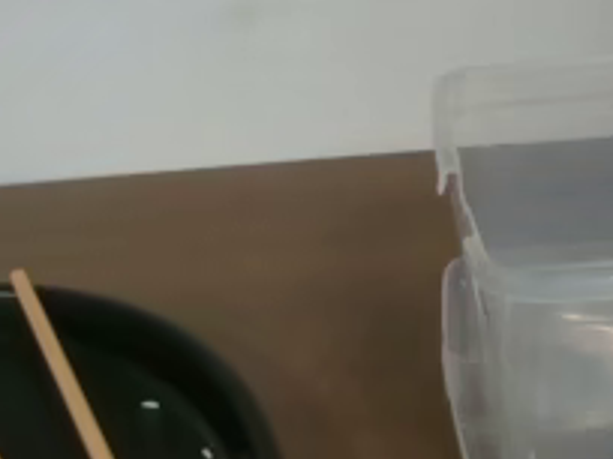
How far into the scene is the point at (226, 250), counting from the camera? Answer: about 52.8 centimetres
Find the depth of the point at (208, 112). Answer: about 61.9 centimetres
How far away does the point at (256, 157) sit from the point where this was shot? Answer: about 63.1 centimetres
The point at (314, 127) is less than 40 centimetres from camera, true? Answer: nope
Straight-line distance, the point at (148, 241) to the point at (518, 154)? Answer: about 22.1 centimetres
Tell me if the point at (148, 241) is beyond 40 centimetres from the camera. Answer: yep
